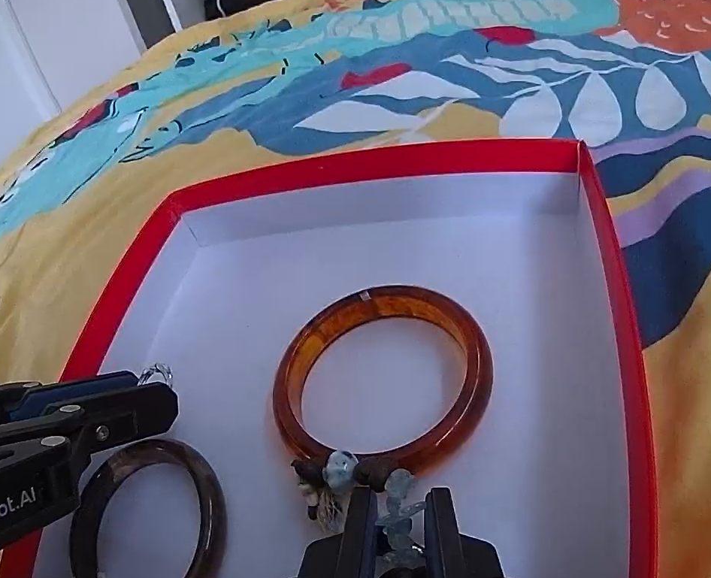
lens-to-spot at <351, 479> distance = 4.7 inches
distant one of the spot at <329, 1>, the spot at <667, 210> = the spot at <329, 1>
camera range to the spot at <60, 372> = 8.6 inches
